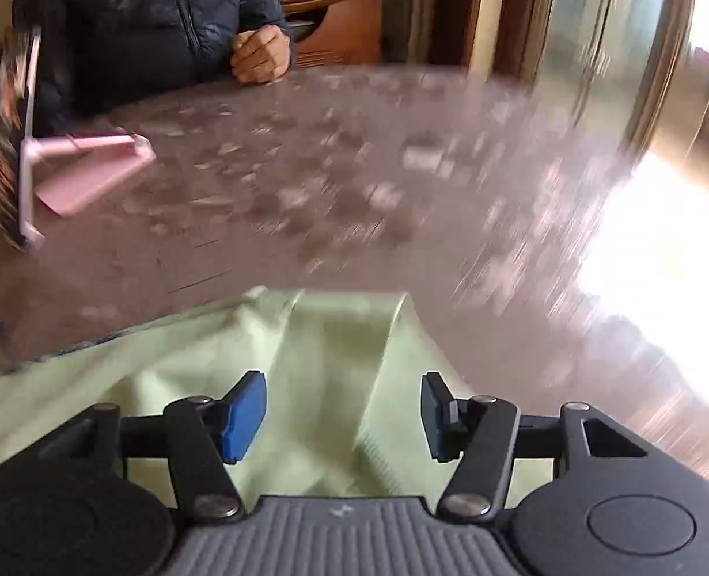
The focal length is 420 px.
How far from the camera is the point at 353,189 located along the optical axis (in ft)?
1.118

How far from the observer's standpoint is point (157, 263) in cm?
27.4

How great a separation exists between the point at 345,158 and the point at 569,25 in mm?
2379

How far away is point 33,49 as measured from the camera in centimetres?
20.1

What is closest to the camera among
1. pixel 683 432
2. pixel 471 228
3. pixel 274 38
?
pixel 683 432

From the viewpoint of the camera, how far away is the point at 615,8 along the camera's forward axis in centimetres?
157.7

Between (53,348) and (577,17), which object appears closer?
(53,348)

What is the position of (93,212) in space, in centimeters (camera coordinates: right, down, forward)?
(-22.2, -6.4, 31.3)

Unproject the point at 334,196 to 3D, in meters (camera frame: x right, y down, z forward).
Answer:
(-0.015, -0.072, 0.333)

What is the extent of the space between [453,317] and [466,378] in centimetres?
4.2

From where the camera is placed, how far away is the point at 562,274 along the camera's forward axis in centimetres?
28.2

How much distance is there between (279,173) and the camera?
1.168ft

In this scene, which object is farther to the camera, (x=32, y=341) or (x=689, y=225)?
(x=689, y=225)

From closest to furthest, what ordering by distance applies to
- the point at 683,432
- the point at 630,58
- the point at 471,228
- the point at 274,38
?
the point at 683,432, the point at 471,228, the point at 274,38, the point at 630,58

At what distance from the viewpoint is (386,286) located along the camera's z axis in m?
0.268

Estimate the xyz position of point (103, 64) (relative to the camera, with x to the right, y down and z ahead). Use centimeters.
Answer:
(-38.2, -34.2, 51.0)

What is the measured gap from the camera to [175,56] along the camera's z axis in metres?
0.554

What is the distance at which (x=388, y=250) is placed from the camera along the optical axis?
0.291m

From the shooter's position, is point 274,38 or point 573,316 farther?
point 274,38

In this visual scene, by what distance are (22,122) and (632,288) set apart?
465 millimetres

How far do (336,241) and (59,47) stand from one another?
0.573 metres

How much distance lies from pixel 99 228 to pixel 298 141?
20.3cm

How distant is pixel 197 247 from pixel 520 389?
22.8 cm
